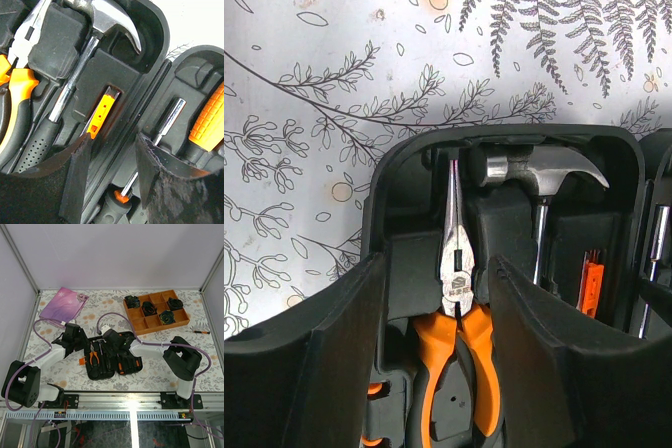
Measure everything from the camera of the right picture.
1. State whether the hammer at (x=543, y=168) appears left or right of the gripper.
Right.
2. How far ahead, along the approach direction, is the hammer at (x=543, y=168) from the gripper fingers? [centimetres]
About 5.0 centimetres.
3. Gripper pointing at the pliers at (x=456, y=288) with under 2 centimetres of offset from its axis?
No.
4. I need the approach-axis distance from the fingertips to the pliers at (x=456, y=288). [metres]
About 0.008 metres.
